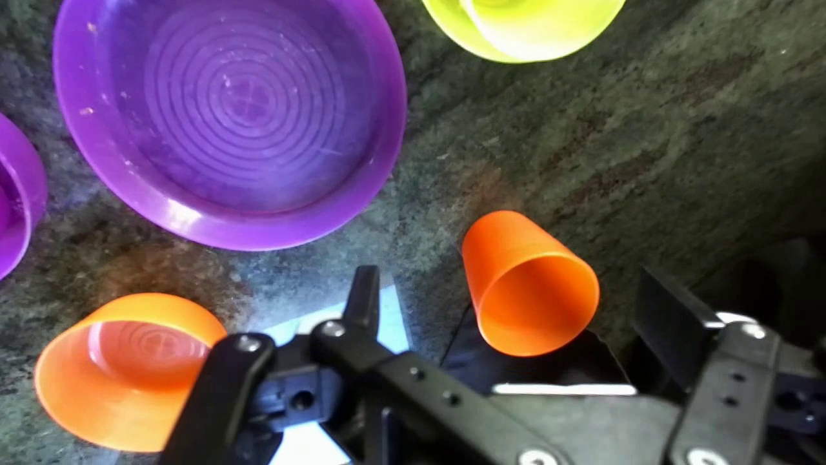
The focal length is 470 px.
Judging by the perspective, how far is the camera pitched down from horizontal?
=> Approx. 61°
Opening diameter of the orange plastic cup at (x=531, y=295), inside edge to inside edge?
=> Approx. 7.1 centimetres
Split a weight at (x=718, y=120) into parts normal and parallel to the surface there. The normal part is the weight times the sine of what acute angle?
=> Approx. 90°
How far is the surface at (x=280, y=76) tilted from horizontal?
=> Approx. 1°
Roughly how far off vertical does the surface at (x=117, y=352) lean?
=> Approx. 82°
